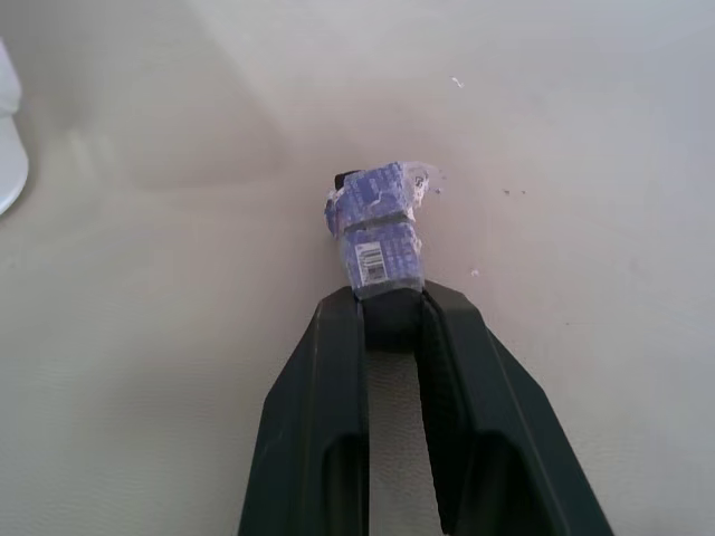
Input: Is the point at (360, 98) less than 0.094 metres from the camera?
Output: No.
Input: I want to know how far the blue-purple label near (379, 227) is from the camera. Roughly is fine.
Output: 0.09 metres.
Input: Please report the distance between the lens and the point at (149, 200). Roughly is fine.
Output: 0.12 metres.
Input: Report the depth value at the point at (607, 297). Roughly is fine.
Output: 0.11 metres.
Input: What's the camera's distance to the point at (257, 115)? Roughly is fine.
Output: 0.13 metres.
